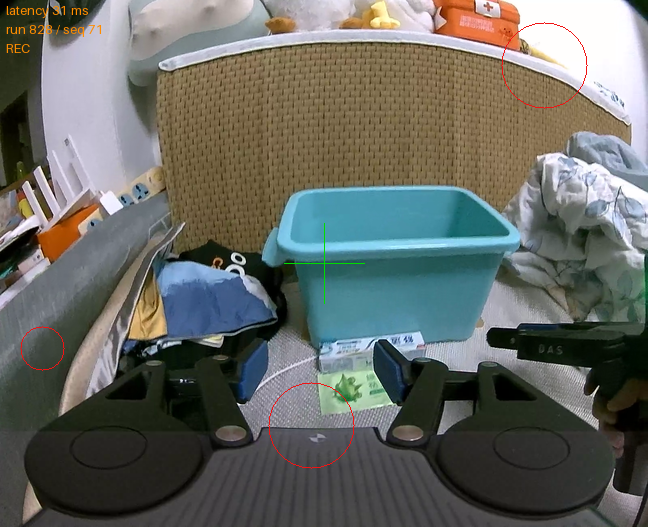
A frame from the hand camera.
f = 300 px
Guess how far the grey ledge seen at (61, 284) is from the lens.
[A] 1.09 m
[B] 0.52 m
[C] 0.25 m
C

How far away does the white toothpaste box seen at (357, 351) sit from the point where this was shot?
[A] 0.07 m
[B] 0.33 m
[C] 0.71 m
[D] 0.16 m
B

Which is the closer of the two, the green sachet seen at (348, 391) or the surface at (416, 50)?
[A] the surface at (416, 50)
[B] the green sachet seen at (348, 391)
B

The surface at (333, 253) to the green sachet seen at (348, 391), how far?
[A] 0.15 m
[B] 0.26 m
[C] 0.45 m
A

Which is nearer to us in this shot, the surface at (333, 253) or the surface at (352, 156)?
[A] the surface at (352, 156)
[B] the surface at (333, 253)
B

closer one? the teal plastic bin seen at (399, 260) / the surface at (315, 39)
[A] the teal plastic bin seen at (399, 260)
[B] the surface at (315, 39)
A

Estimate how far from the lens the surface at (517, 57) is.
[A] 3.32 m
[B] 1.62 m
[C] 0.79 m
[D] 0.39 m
D

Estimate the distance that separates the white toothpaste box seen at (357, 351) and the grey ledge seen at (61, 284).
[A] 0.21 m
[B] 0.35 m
B

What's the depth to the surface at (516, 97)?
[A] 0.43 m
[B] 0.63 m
A

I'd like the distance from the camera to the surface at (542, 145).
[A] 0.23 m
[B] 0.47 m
B

